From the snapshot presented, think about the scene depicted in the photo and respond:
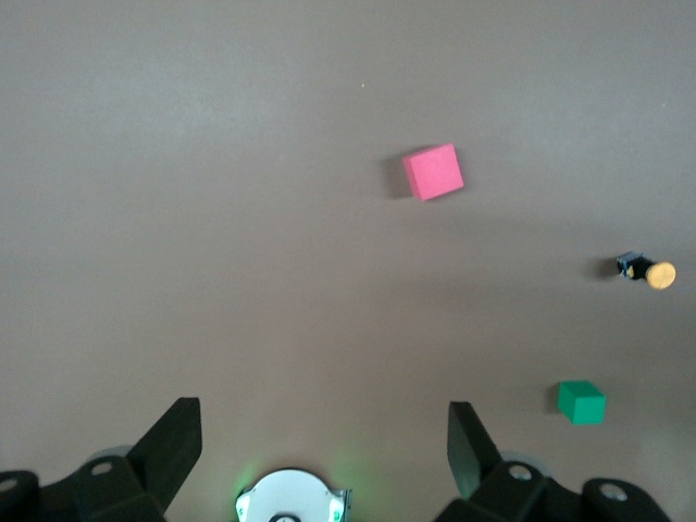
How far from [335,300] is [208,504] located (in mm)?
450

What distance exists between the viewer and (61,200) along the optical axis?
1.986ft

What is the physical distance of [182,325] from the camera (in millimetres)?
661

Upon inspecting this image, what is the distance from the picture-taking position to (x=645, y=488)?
0.777m

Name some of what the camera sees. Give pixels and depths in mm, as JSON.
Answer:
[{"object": "button", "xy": [651, 274], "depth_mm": 588}]

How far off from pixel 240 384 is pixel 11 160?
1.527ft

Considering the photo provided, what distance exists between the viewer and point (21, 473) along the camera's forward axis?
100mm

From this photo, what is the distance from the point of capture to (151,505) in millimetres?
85

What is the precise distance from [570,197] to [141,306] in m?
0.676

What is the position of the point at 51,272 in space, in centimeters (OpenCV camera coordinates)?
(-45.4, 1.0, 63.2)

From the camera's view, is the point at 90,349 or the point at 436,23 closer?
the point at 436,23

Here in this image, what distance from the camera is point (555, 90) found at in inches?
23.26

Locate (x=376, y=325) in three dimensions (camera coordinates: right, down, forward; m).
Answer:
(0.040, 0.096, 0.673)

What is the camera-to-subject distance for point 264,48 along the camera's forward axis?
563mm

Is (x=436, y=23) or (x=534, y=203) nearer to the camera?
(x=436, y=23)

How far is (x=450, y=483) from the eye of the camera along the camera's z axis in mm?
757

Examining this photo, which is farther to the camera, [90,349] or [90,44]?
[90,349]

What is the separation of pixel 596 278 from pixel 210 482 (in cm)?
73.8
